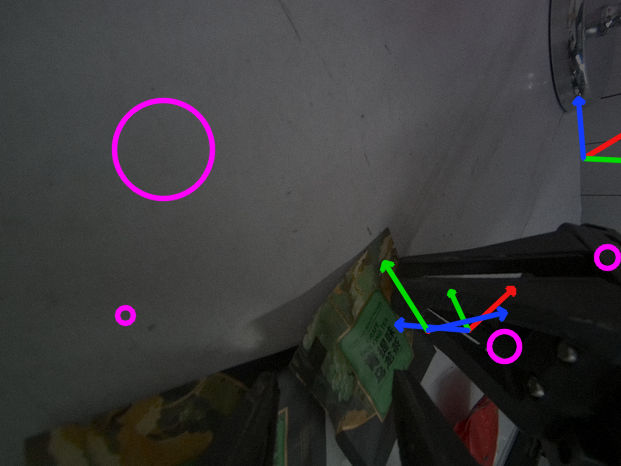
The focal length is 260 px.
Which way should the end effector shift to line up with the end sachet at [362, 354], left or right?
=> right
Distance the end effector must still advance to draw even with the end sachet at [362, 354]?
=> 0.7 inches
